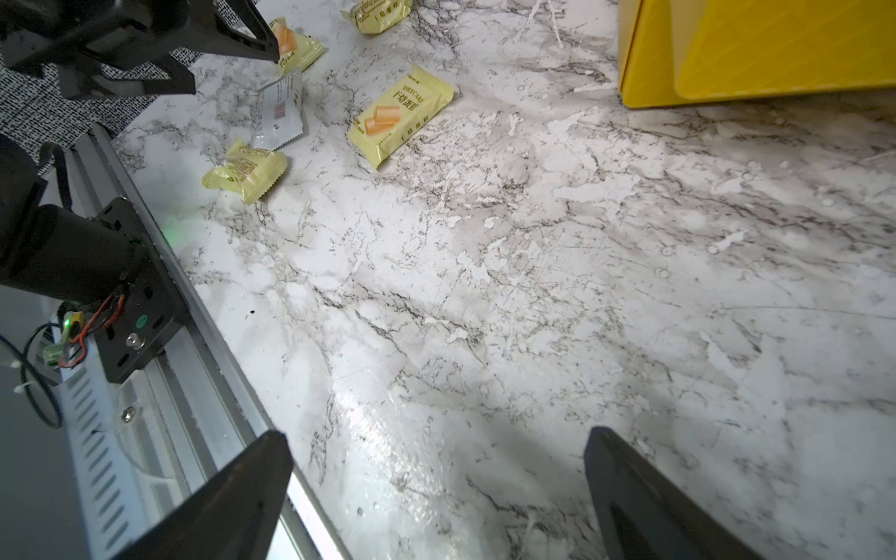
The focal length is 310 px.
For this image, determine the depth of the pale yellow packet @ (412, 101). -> 25.8 cm, roughly.
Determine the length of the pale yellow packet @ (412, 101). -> 8.5 cm.
